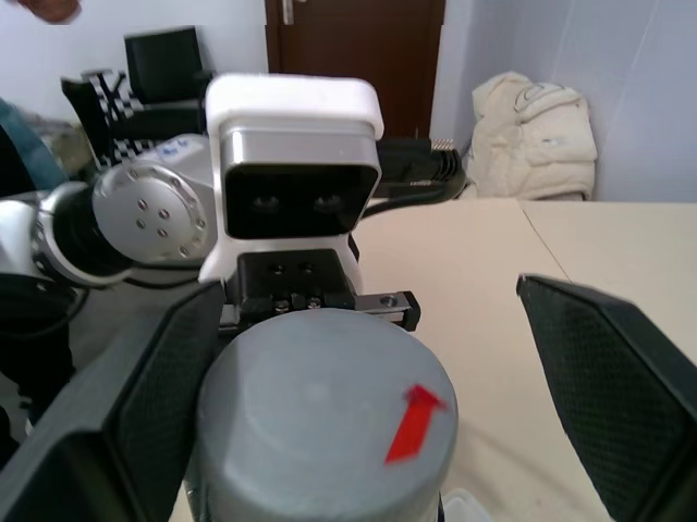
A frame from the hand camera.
Q: What's the depth of the surface at [234, 369] in this frame, in cm? Just the number.
A: 8.4
Q: Depth to the grey lid at [328, 424], please. (in cm) Just the number.
A: 7.2
Q: distance camera the surface at [598, 176]
(in cm) Just the number.
A: 101.5
Q: Give me the range from the camera to the surface at [649, 75]. (in cm) Just the number.
A: 86.7
Q: Nearer to camera: the surface at [289, 297], or the surface at [530, 493]?
A: surface at [289, 297]
Q: Report the depth value at the surface at [354, 389]. (in cm) Just the number.
A: 7.8
